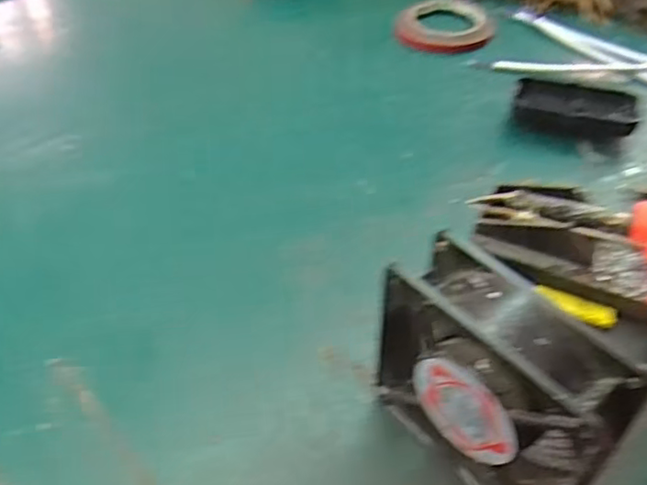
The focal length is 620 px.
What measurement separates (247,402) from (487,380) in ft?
0.52

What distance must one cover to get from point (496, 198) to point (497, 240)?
3.0 cm

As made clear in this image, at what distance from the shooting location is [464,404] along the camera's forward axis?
0.29 meters

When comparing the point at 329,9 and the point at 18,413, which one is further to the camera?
the point at 329,9

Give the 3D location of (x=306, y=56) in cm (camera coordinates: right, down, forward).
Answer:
(-1.9, -20.3, 69.2)

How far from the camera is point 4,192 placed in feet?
1.70

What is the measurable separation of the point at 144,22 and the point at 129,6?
46mm

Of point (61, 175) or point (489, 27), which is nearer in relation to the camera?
point (61, 175)

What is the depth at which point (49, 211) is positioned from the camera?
0.50 metres

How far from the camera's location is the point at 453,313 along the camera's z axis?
27.1 centimetres

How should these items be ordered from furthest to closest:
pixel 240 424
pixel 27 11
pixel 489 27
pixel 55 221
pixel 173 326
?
pixel 27 11 → pixel 489 27 → pixel 55 221 → pixel 173 326 → pixel 240 424

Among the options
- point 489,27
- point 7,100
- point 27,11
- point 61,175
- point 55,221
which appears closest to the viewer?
point 55,221

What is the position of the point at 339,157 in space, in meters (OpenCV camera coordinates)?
(0.014, -0.073, 0.540)

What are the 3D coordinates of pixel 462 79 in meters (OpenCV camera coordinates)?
(0.142, -0.165, 0.635)

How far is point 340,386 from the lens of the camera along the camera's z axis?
1.240 feet

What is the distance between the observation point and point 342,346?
15.73 inches

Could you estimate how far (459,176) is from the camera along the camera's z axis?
1.711 ft

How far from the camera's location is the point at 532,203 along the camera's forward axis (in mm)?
432

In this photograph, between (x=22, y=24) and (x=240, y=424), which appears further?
(x=22, y=24)

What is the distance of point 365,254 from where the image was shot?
46.0 cm

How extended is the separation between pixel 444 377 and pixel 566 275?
0.17 metres

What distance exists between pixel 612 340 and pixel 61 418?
35.0 cm

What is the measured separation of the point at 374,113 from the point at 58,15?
17.18 inches
